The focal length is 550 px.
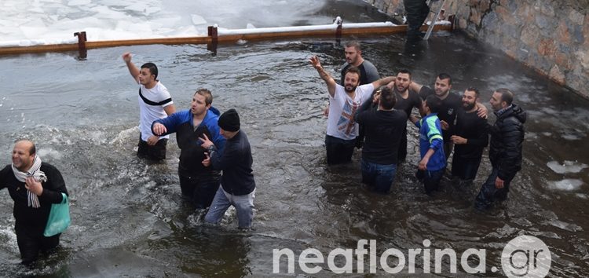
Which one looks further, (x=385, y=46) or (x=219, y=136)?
(x=385, y=46)

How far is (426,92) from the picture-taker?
736cm

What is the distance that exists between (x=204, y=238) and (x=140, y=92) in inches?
82.5

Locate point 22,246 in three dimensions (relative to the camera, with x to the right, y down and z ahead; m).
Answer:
(-2.62, 1.04, 5.30)

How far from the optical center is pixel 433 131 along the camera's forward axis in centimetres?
658

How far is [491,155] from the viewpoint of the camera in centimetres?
673

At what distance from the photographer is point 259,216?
6668 millimetres

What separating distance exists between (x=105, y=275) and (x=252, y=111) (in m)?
4.57

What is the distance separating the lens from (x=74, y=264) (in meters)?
5.65

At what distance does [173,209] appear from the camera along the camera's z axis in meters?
6.70

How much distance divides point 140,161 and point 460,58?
7987 millimetres

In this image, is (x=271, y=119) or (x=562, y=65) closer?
(x=271, y=119)

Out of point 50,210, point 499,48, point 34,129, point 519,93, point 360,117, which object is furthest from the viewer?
point 499,48

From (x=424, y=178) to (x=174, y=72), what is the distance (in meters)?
5.83

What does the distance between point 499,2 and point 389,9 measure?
13.5ft

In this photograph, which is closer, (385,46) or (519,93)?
(519,93)

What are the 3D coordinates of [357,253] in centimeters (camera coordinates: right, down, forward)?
(69, 125, 602)

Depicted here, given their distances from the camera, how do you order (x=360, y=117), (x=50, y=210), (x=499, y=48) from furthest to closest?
(x=499, y=48) → (x=360, y=117) → (x=50, y=210)

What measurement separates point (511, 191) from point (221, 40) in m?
7.64

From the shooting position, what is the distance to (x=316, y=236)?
6.30 metres

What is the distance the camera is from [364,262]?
5.86m

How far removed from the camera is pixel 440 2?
1429 centimetres

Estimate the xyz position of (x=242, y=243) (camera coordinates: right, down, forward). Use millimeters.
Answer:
(-580, 1156, 6109)
